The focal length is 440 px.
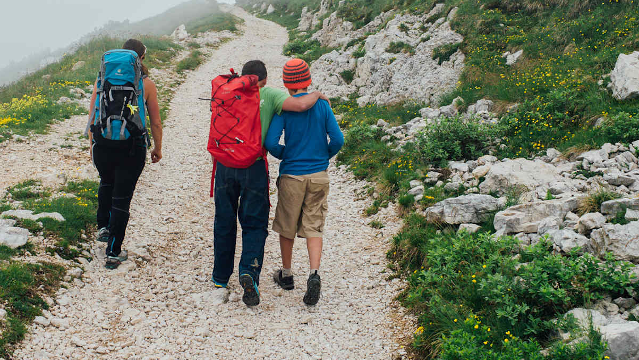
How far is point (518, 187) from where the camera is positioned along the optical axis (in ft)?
23.9

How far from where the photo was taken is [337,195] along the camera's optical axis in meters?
10.00

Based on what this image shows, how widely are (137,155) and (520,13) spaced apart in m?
13.7

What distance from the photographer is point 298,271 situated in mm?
7097

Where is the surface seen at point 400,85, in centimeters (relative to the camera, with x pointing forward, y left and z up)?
(1485, -275, 320)

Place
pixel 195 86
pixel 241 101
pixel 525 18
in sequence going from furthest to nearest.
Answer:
pixel 195 86
pixel 525 18
pixel 241 101

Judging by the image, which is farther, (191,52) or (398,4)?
(191,52)

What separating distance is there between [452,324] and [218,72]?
20488 millimetres

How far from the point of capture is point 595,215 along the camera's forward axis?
568cm

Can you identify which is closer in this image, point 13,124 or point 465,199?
point 465,199

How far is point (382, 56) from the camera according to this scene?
17.0m

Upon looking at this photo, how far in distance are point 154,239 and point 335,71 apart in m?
13.3

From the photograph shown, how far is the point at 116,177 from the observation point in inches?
252

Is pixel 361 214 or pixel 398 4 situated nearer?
pixel 361 214

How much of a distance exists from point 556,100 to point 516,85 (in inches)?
69.5

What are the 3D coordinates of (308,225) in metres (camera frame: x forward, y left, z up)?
(6.00, 0.15, -0.60)

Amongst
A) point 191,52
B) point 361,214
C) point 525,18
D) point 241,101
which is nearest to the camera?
point 241,101

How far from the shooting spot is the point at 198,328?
5.70 m

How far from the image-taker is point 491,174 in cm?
771

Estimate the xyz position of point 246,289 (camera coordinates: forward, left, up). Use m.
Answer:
(5.94, 0.98, -1.44)

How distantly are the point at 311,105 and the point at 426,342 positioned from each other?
313 cm

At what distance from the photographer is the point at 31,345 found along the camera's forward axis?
5033 millimetres

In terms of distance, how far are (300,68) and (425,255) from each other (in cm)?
338
